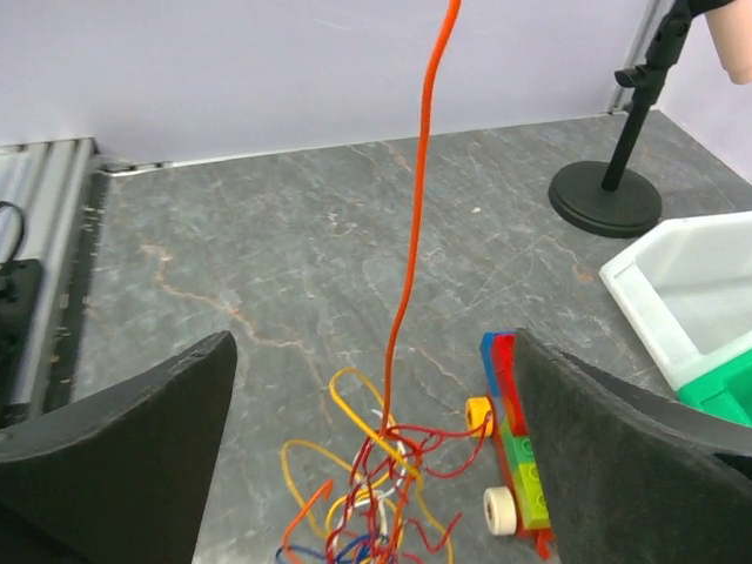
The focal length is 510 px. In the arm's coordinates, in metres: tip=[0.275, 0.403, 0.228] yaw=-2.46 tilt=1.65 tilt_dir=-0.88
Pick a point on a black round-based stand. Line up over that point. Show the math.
Black round-based stand: pixel (619, 212)
Going straight down, the gripper lands at: (353, 559)
Error right in the image ≈ 0.257 m
Error up in the image ≈ 0.314 m
Image right, in the arm's axes = (cos(yaw), sin(yaw)) = (cos(-2.46), sin(-2.46)) = (-0.777, -0.630)
Image up, in the arm's axes = (-sin(yaw), cos(yaw)) = (0.630, -0.777)
Move = error right · image right + error up · image up = 0.257 · (-0.777, -0.630) + 0.314 · (0.630, -0.777) = (-0.002, -0.406) m
New position = tip + move = (0.275, 0.403) + (-0.002, -0.406) = (0.273, -0.003) m
Distance to move = √((-0.002)² + (-0.406)²) = 0.406 m
Lined up already (within 0.02 m)? 0.406 ≥ 0.02, so no
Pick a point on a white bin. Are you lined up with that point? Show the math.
White bin: pixel (730, 281)
Going straight down, the gripper lands at: (353, 559)
Error right in the image ≈ 0.337 m
Error up in the image ≈ 0.229 m
Image right, in the arm's axes = (cos(yaw), sin(yaw)) = (cos(-2.46), sin(-2.46)) = (-0.777, -0.630)
Image up, in the arm's axes = (-sin(yaw), cos(yaw)) = (0.630, -0.777)
Move = error right · image right + error up · image up = 0.337 · (-0.777, -0.630) + 0.229 · (0.630, -0.777) = (-0.118, -0.390) m
New position = tip + move = (0.275, 0.403) + (-0.118, -0.390) = (0.157, 0.013) m
Distance to move = √((-0.118)² + (-0.390)²) = 0.407 m
Lined up (within 0.02 m)? 0.407 ≥ 0.02, so no
